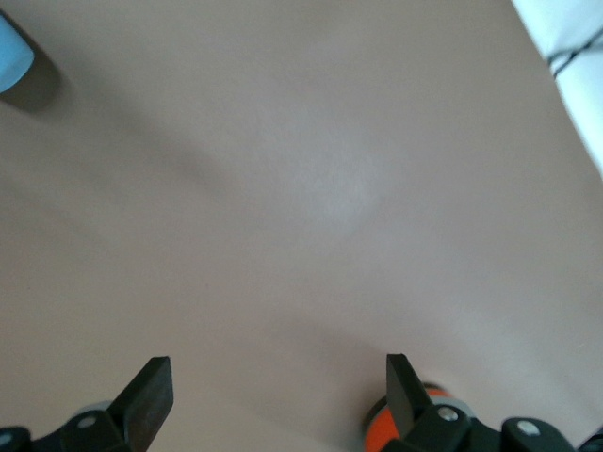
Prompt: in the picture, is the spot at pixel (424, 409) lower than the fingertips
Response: yes

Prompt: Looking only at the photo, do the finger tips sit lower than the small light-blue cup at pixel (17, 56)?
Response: yes

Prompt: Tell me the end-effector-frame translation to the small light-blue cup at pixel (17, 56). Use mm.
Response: 234 millimetres to the left, then 189 millimetres up, then 172 millimetres forward

